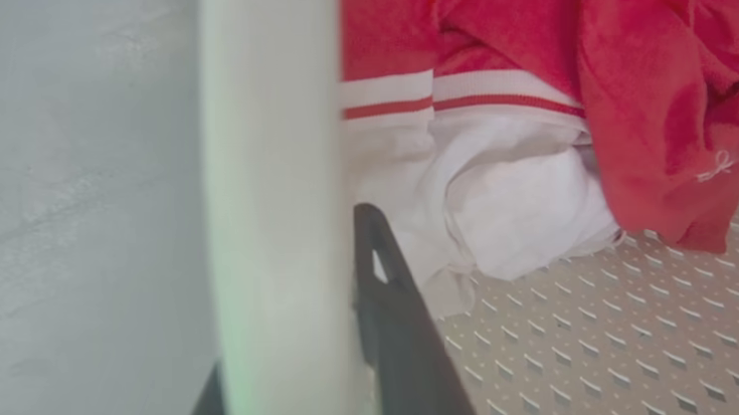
In the actual world, the point at (557, 219) is how far from the point at (577, 191)? Use millimetres. Digits only. -> 14
How much is the distance from the point at (501, 236) to the point at (126, 54)? Use millimetres. Digits only. -> 176
From the viewpoint of this shot, is the point at (84, 249) under 100 mm away? Answer yes or no. -> No.
How far off is the point at (563, 156) from the point at (506, 225)? Use millimetres. Digits only. -> 35
What's the distance from my viewpoint to the point at (506, 225)? Use millimetres. Digits only. -> 204
From this vantage point, how far off is the point at (563, 156)? Use millimetres. Digits only. -> 193
